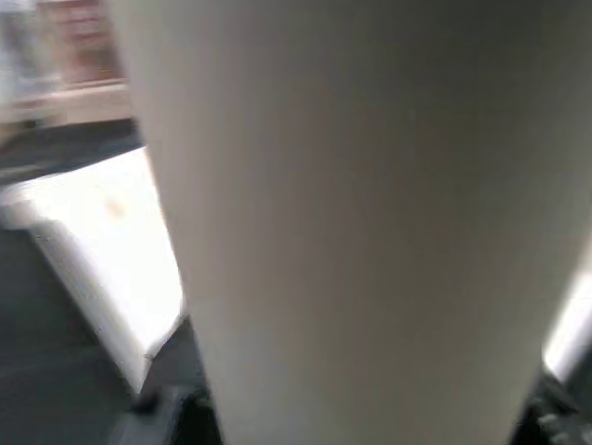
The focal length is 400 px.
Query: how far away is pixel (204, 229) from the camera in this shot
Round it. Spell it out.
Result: two inches
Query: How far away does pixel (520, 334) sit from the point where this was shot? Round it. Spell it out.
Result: two inches
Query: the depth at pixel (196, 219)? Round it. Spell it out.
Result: two inches
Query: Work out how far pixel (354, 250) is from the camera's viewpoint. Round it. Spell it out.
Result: two inches
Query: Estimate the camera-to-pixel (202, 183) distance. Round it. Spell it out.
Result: two inches
